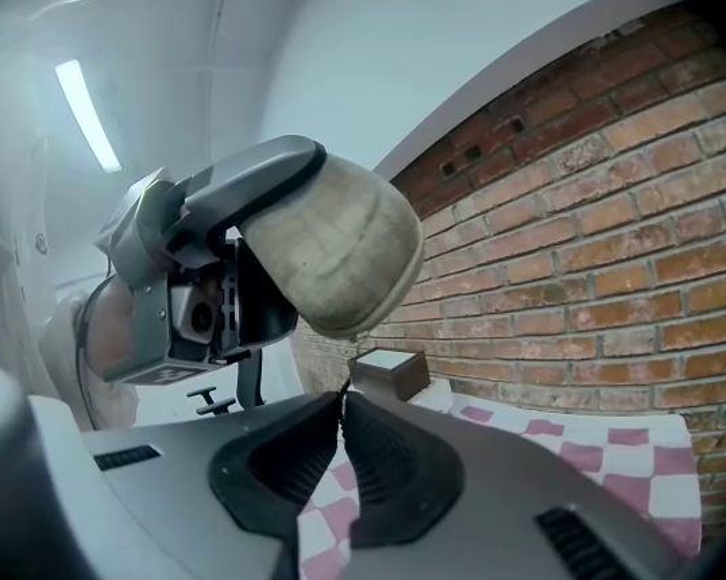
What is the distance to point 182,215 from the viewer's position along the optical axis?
99mm

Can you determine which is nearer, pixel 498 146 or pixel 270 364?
pixel 498 146

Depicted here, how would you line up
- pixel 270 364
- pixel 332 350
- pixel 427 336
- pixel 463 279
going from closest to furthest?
1. pixel 463 279
2. pixel 427 336
3. pixel 332 350
4. pixel 270 364

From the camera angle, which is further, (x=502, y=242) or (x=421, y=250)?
(x=502, y=242)

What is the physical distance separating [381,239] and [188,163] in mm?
2942

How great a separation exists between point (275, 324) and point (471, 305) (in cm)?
48.9

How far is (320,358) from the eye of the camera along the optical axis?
1.48 m

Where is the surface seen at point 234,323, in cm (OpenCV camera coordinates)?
(-9.7, 2.5, 13.6)

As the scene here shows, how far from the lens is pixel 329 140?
61.1 centimetres

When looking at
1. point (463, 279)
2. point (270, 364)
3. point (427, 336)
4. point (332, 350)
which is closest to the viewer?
point (463, 279)

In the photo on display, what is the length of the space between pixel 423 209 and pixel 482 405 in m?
0.56

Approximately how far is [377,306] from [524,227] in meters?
0.45

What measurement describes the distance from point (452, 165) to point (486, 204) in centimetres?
13.7

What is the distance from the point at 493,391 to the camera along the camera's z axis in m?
0.46

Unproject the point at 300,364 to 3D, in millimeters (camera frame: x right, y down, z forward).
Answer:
(-674, 814, 2066)

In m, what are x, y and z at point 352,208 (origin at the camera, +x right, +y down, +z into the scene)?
(-0.005, -0.040, 0.097)

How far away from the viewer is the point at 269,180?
0.340 ft

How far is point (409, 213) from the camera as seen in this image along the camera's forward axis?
10.0 centimetres

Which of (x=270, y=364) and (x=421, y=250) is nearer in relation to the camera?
(x=421, y=250)

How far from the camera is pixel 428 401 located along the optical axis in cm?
45.6

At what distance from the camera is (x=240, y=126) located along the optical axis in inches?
60.20

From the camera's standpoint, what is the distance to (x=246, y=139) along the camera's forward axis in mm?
1729

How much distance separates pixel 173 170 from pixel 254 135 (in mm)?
1196
